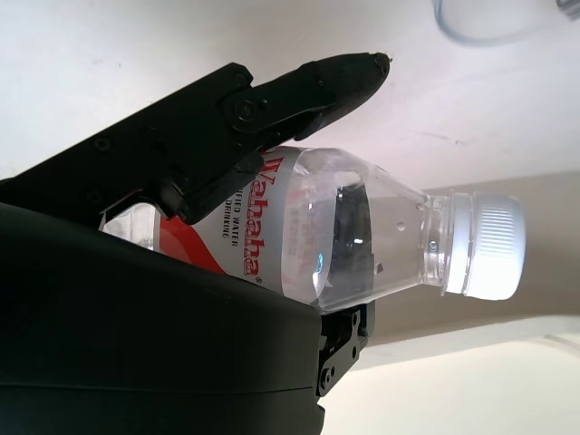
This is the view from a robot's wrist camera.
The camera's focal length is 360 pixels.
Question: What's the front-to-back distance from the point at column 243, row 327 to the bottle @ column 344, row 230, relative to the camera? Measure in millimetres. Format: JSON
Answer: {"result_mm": 31}

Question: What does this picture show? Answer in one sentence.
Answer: A black mechanical gripper is around a clear plastic Wahaha water bottle with a white cap, against a pale background.

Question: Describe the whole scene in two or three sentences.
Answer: A black robotic gripper reaches in from the left, with its fingers around a clear plastic bottle that has a white cap and a grey and red Wahaha label. The bottle appears sideways in the picture, with its cap pointing right. The background is mostly plain and pale, with part of a thin, light-coloured cable or cord at the top right.

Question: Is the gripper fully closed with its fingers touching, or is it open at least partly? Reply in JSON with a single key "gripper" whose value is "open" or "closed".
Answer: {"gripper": "open"}

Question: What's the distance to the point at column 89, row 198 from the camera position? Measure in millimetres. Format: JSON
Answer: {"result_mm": 67}

